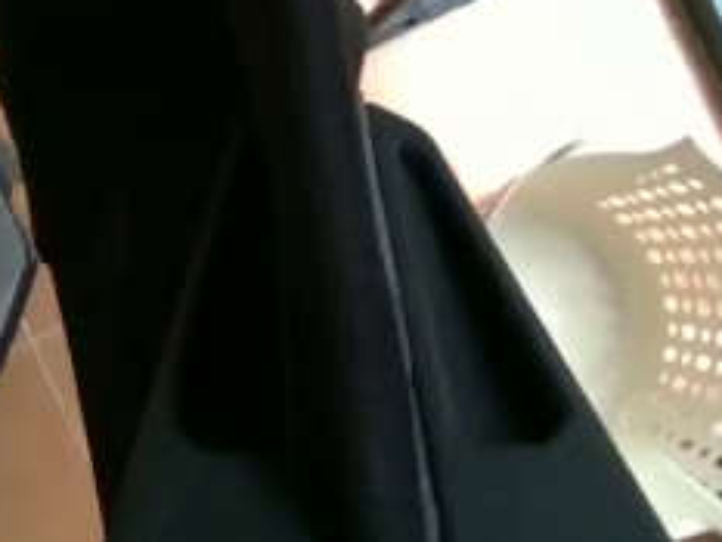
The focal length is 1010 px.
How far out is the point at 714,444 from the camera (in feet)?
3.853

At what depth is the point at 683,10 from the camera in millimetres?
1410

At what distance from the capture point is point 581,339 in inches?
53.01

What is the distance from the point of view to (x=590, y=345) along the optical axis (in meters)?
1.350

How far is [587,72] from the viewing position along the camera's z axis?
1.378 metres

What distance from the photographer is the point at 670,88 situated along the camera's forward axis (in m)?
1.411

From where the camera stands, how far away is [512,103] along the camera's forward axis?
1.350 meters

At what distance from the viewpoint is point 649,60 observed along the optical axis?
55.15 inches

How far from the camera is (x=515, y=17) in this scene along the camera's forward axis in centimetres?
134.9
